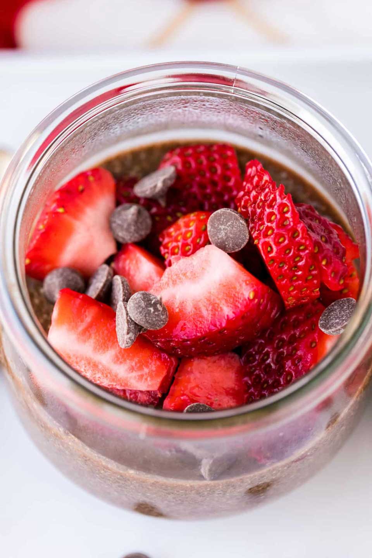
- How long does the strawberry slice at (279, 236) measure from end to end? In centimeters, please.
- about 2.8 cm
